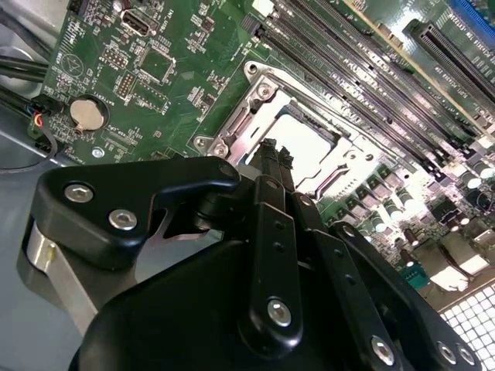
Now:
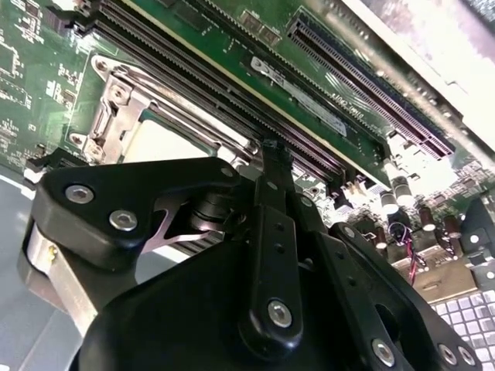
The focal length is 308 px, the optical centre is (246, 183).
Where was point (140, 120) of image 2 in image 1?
[276, 116]
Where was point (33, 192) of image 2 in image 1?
hidden
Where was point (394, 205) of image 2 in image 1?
[478, 179]
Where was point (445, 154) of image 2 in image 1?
out of view
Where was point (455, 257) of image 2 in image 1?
out of view
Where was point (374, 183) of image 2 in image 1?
[474, 152]
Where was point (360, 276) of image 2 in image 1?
on the gripper
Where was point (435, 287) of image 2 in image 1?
out of view
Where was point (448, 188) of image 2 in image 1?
out of view
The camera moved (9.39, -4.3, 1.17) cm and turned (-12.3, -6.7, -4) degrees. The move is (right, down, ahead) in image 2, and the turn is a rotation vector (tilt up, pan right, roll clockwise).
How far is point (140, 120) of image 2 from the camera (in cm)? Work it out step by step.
Same point in image 1: (276, 116)
Lens distortion: small
Without the rotation = (276, 116) rotated by (12.3, 6.7, 4) degrees = (324, 44)
Disparity in x = 324 - 140 = 184 px
Pixels from centre = 324 - 246 = 78 px
Depth = (focal length · move right - pixels from centre · move ahead) / disparity = (308 · 9.39 - 78 · 1.17) / 184 = (2892.12 - 91.26) / 184 = 2800.86 / 184 = 15.2 cm
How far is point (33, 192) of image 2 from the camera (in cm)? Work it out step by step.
Same point in image 1: hidden, so can't triangulate
Depth ≈ 19.0 cm
